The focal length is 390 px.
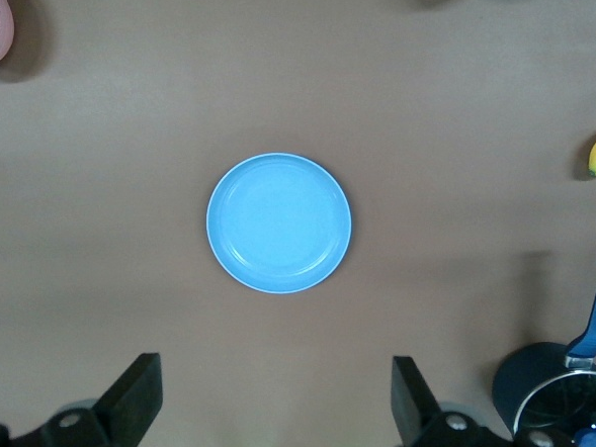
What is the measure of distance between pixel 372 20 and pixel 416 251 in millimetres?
317

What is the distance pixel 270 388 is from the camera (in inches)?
24.61

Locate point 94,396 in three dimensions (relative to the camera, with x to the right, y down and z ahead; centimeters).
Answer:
(-33.2, 28.3, 64.1)

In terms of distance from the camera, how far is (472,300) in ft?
1.897

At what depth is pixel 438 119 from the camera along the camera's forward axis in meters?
0.521

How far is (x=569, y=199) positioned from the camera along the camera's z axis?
21.18 inches

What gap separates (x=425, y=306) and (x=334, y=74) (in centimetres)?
35.9

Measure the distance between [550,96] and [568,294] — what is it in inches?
11.42

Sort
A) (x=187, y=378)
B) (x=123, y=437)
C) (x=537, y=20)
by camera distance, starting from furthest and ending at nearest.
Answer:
1. (x=187, y=378)
2. (x=537, y=20)
3. (x=123, y=437)

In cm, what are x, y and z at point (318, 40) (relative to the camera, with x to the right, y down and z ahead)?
(2.6, -23.7, 50.4)

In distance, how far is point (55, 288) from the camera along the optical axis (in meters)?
0.599

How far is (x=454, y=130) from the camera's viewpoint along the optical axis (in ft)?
1.716

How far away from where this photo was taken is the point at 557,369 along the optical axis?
0.525 m

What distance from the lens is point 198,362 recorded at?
0.619m

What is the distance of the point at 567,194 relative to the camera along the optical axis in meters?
0.537

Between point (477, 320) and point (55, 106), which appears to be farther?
point (477, 320)

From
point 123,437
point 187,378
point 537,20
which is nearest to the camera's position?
point 123,437

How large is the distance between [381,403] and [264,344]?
0.700 ft

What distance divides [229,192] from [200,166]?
0.054 metres

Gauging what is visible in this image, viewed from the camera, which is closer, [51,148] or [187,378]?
[51,148]

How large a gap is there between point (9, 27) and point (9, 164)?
180mm

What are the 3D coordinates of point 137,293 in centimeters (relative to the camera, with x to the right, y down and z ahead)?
(-24.3, 10.6, 59.6)

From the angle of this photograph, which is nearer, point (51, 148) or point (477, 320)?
point (51, 148)
